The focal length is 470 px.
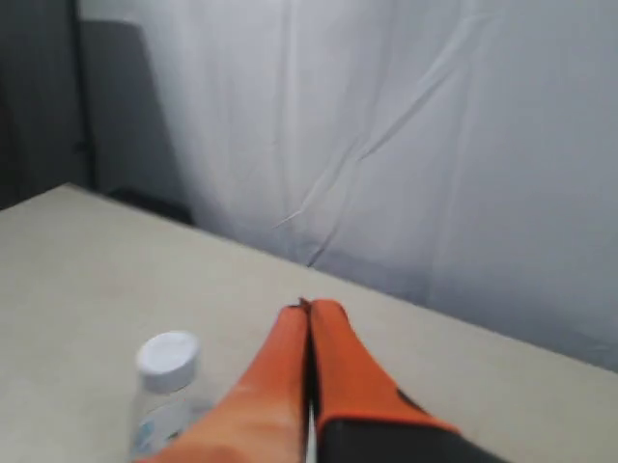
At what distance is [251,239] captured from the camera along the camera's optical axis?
0.957 m

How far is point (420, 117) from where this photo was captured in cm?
64.7

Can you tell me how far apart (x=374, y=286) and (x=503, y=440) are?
0.335 meters

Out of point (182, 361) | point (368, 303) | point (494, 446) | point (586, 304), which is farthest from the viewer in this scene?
point (368, 303)

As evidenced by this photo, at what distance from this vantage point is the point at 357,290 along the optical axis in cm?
76.2

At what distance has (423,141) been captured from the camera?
65.9 cm

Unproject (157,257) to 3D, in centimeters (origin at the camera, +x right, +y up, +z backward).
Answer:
(-26.9, -7.9, -85.6)

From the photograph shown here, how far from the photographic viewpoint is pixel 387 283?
80.1cm

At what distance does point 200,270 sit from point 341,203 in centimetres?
26.8

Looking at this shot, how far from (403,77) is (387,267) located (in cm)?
31.1

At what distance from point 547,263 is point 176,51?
706mm

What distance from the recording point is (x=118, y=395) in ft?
1.927

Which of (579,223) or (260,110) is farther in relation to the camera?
(260,110)

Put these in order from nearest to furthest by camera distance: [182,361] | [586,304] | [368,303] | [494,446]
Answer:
1. [182,361]
2. [494,446]
3. [586,304]
4. [368,303]

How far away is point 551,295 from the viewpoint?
2.129 ft

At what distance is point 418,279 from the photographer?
0.762 m

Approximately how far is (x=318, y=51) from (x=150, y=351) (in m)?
0.510

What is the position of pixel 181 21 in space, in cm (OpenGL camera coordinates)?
(-22.0, 33.2, -83.3)

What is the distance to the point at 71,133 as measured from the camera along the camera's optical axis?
1797 millimetres

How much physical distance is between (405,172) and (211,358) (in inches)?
14.79

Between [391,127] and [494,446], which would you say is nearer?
[494,446]

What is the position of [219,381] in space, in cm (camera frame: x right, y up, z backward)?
(-11.1, -21.3, -60.4)

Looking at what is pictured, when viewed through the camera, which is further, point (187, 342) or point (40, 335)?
point (40, 335)
